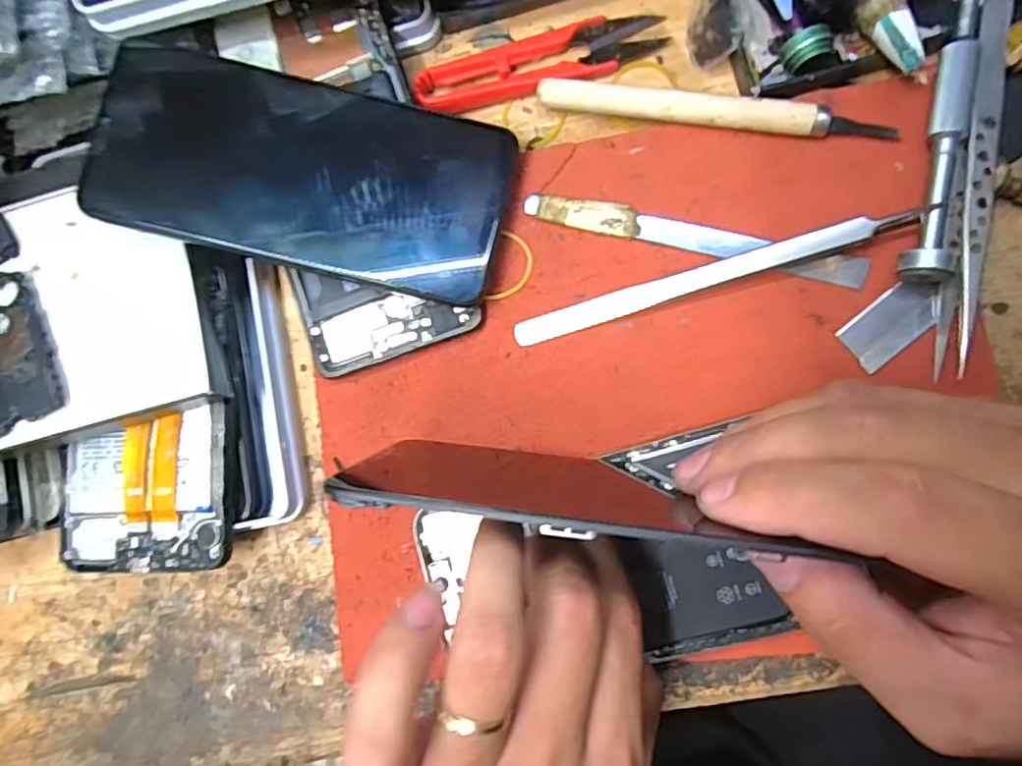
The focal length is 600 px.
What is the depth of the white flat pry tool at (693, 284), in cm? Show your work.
Edges: (513, 336), (919, 212)
Actual span across the line of sight: about 15.7 cm
Span in the image = sqrt((919 - 513)^2 + (336 - 212)^2) = 425 px
Depth = focal length * actual span / span in the image = 600 * 15.7 / 425 = 22.2 cm
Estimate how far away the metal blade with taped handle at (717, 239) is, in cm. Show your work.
Edges: (525, 201), (866, 274)
Actual span across the line of sight: about 13.3 cm
Span in the image = sqrt((866 - 525)^2 + (274 - 201)^2) = 349 px
Depth = focal length * actual span / span in the image = 600 * 13.3 / 349 = 22.9 cm
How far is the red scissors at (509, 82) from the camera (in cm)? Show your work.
Edges: (414, 93), (665, 19)
Actual span across the line of sight: about 10.6 cm
Span in the image = sqrt((665 - 414)^2 + (93 - 19)^2) = 262 px
Depth = focal length * actual span / span in the image = 600 * 10.6 / 262 = 24.3 cm
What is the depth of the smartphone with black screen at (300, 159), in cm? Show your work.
Edges: (97, 121), (503, 221)
Actual span across the line of sight: about 15.8 cm
Span in the image = sqrt((503 - 97)^2 + (221 - 121)^2) = 418 px
Depth = focal length * actual span / span in the image = 600 * 15.8 / 418 = 22.7 cm
